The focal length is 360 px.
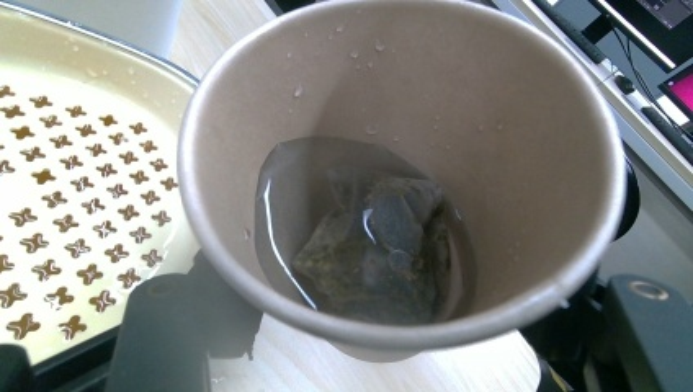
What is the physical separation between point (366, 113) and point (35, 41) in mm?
150

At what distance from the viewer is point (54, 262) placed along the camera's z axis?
0.12 meters

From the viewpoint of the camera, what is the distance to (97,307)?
4.88 inches

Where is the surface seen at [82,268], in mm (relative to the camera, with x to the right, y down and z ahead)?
(-95, 26, 128)

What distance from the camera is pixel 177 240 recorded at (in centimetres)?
15.0

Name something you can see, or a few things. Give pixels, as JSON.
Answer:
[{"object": "brown paper cup", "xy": [393, 164]}, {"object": "wet tea bag", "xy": [371, 245]}]

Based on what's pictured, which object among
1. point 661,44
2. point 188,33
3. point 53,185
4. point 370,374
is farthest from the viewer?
point 661,44

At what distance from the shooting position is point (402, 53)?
95 millimetres

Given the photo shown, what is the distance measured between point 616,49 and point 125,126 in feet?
5.67

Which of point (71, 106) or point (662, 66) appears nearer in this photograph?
point (71, 106)

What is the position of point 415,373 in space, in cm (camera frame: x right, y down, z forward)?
(6.0, 14.8, 29.7)

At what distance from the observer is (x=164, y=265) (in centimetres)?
14.2

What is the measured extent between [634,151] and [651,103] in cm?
35.3

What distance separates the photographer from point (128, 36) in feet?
0.77

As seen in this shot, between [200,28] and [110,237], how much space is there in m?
0.34

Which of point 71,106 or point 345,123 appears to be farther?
point 71,106

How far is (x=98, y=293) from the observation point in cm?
12.6

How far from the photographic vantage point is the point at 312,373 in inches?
9.94
